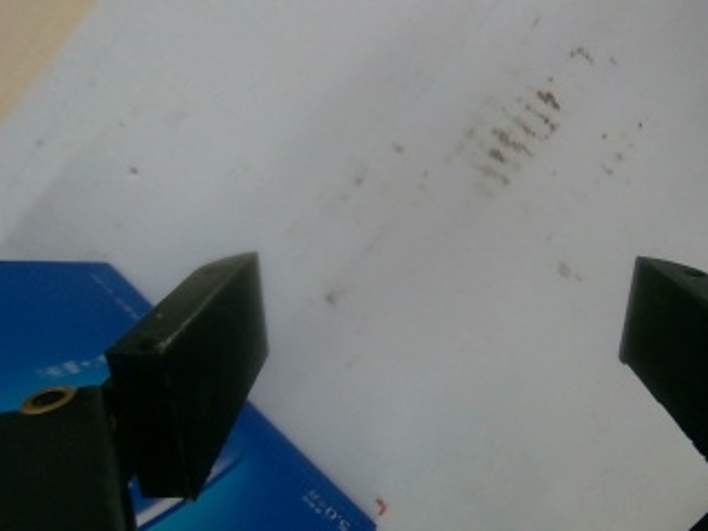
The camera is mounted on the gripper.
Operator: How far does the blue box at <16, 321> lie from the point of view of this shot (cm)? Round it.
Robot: 23 cm
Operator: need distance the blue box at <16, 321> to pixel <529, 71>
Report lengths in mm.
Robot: 302 mm
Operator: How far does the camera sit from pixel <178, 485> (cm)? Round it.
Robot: 8 cm
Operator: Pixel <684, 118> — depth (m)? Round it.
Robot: 0.27 m
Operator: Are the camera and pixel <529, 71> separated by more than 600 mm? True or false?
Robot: false
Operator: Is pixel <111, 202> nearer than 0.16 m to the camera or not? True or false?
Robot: false
